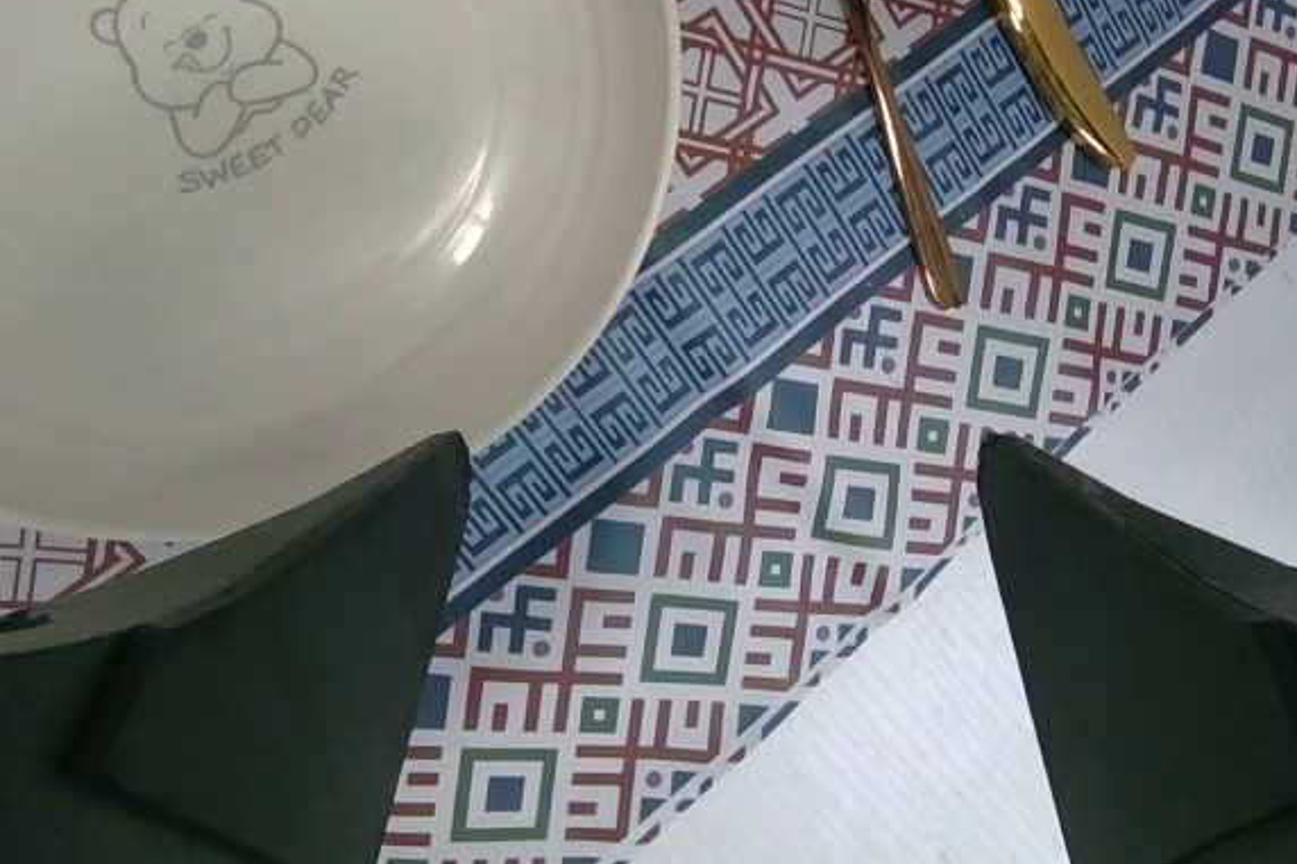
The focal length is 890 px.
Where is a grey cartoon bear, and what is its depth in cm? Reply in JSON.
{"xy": [209, 55], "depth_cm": 19.3}
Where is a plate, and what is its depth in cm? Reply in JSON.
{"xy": [341, 64], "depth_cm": 20.2}
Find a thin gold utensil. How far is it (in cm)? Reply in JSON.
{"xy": [944, 282], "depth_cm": 26.3}
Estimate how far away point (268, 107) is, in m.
0.198
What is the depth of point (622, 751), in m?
0.244
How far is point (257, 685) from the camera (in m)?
0.084
